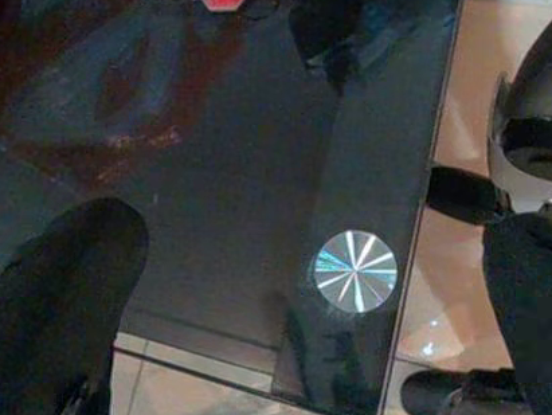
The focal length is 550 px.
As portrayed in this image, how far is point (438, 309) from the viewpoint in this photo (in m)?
0.73

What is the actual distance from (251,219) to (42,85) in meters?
0.12

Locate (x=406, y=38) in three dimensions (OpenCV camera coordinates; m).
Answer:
(0.052, -0.068, 0.217)

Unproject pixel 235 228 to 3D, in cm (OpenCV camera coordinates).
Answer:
(-1.6, 0.8, 21.7)

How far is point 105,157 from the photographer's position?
0.23m

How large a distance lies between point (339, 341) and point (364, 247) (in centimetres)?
3.5

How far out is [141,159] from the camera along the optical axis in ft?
0.75

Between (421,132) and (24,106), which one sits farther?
(24,106)

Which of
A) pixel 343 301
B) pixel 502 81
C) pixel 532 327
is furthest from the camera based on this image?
pixel 502 81

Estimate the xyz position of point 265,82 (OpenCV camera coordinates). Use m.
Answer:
(-0.004, -0.052, 0.224)

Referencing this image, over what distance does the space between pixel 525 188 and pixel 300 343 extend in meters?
0.36

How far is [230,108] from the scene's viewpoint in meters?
0.23

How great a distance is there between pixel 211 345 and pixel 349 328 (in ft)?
0.17

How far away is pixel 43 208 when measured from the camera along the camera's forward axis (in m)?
0.23

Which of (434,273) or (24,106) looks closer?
(24,106)

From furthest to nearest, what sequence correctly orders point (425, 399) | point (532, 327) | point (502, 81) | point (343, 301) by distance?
point (425, 399)
point (502, 81)
point (343, 301)
point (532, 327)

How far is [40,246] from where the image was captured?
77 mm

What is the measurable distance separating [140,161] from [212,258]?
52 mm

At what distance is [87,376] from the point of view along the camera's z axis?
75 millimetres

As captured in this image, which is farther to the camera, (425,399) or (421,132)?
(425,399)

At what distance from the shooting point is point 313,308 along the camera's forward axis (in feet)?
0.67

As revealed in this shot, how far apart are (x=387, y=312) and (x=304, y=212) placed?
0.157 feet

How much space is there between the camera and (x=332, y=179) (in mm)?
213
